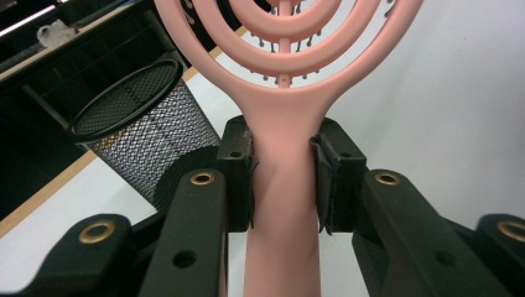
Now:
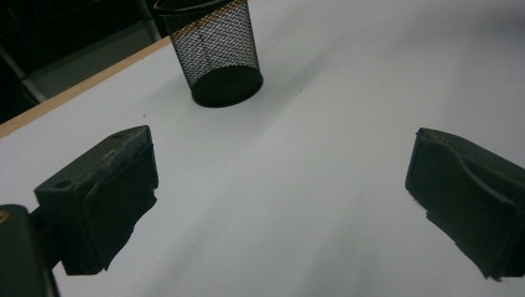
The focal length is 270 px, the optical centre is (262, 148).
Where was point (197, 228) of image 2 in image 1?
out of view
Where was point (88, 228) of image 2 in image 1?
on the gripper
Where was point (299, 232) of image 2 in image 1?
out of view
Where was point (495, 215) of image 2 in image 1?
on the gripper
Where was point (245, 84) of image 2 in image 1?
hidden
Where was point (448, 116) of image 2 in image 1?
hidden
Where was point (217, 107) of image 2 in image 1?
hidden
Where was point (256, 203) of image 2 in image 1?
out of view
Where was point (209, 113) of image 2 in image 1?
hidden
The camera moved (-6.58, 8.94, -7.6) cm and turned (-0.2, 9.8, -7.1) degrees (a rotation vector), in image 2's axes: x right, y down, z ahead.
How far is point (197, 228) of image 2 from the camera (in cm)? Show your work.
Same point in image 1: out of view, so can't triangulate
Depth ~ 17.7 cm
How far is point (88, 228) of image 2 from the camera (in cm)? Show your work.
Same point in image 1: it moves with the camera, so can't triangulate
Depth ~ 6.0 cm
